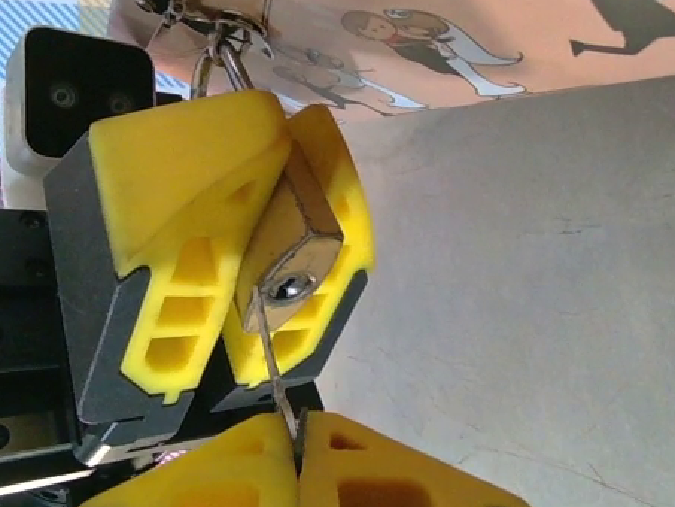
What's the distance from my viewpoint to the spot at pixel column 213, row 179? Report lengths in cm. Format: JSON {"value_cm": 9.9}
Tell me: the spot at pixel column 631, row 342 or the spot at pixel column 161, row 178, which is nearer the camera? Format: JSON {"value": "spot at pixel column 161, row 178"}
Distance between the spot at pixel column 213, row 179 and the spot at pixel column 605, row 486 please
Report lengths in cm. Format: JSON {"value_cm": 16.6}
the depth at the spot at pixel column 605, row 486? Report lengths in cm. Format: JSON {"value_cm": 19.4}
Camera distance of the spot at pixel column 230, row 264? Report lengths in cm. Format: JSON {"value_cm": 11.1}
